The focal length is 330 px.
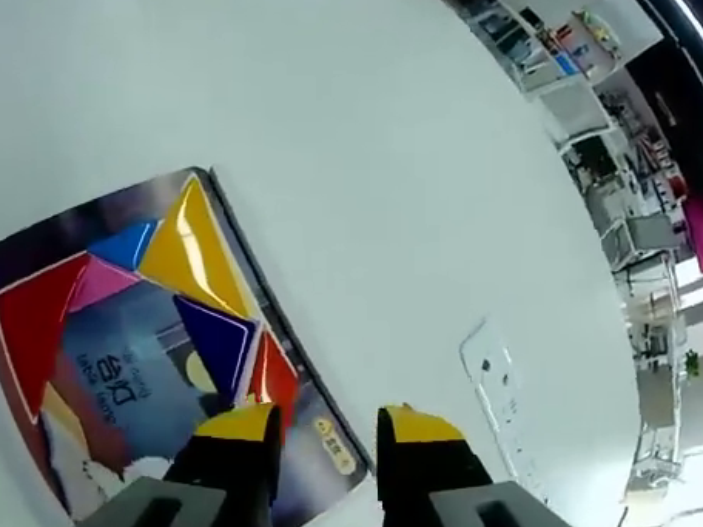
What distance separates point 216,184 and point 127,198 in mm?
50

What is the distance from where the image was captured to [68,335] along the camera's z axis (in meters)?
0.102

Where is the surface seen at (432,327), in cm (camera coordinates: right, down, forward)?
(6.1, 4.8, 23.8)

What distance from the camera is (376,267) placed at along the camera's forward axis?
0.226m

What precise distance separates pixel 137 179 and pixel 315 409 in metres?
0.162

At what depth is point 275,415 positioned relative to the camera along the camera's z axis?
3.76 inches

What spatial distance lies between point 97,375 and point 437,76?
0.474 meters

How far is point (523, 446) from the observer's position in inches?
10.30

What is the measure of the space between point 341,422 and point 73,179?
0.205 meters

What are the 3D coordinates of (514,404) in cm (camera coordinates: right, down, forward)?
(15.9, 13.6, 26.7)

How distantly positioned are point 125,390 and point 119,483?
0.151 ft

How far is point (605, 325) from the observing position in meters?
0.478

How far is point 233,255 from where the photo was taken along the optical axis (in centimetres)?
15.7

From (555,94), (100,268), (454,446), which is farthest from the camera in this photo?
(555,94)

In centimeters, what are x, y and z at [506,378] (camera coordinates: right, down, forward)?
(14.7, 10.8, 27.0)

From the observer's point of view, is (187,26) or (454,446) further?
(187,26)

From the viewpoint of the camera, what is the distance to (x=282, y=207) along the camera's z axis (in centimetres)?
20.1

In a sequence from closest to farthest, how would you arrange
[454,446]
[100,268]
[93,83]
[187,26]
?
[454,446] → [100,268] → [93,83] → [187,26]

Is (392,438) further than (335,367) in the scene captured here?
No

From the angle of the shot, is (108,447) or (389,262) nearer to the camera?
(108,447)

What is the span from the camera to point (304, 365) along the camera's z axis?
0.156m

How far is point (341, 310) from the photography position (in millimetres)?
201

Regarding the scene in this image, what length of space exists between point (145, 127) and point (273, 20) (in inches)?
7.59
